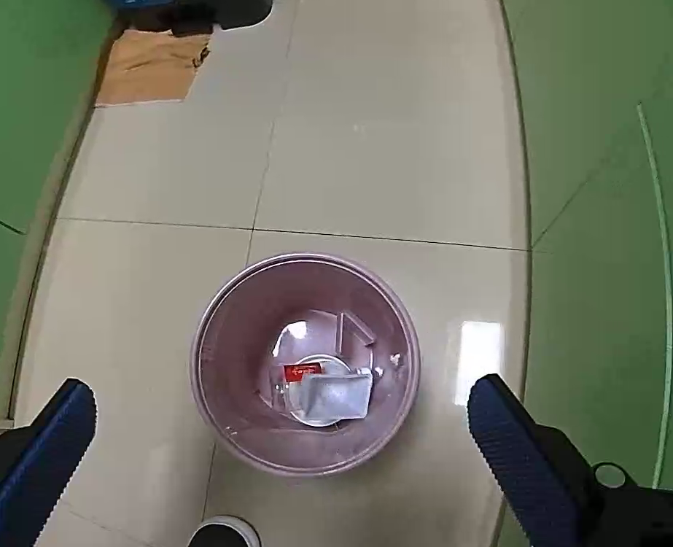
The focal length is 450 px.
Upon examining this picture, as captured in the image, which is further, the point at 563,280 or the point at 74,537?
the point at 74,537

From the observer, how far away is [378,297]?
42.6cm

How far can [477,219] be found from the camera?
70.9 cm

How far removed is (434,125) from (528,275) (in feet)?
1.016

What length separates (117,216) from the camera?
2.661ft

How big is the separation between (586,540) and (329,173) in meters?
0.743

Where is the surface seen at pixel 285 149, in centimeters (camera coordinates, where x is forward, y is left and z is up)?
(79.2, 9.0, 22.5)

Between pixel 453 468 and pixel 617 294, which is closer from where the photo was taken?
pixel 617 294

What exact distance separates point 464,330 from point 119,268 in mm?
623

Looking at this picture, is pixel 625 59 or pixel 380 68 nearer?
pixel 625 59

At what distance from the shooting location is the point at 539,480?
0.076 metres

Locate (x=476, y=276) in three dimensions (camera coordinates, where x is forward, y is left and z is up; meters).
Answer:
(0.686, -0.222, -0.005)

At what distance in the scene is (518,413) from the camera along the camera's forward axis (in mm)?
92

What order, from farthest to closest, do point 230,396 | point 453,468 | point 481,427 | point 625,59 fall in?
1. point 453,468
2. point 230,396
3. point 625,59
4. point 481,427

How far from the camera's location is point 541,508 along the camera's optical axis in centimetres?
7.4

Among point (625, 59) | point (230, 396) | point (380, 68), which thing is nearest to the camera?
point (625, 59)

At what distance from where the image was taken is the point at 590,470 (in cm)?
7.3

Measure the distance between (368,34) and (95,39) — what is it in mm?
639

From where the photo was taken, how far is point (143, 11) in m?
0.845

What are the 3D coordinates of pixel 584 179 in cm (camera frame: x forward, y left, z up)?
(41.3, -26.3, 9.4)

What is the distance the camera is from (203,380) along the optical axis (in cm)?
40.6

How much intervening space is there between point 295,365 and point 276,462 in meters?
0.193

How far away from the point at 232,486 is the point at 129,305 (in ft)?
1.220
